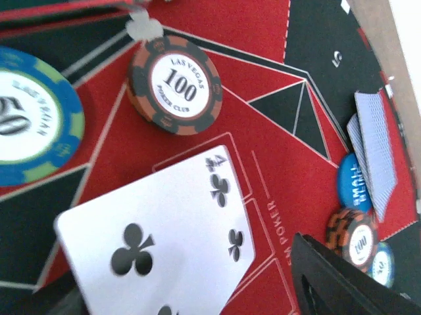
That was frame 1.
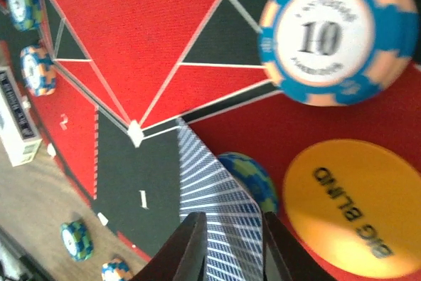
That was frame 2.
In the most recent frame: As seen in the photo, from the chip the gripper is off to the left.
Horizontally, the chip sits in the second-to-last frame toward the left.
